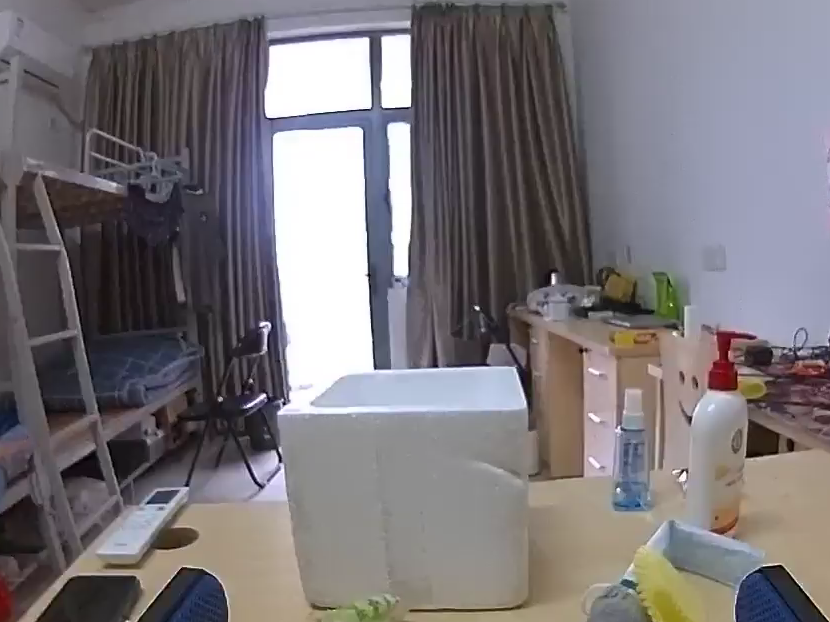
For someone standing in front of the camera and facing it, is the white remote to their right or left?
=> right
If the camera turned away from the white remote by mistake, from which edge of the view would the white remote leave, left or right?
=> left
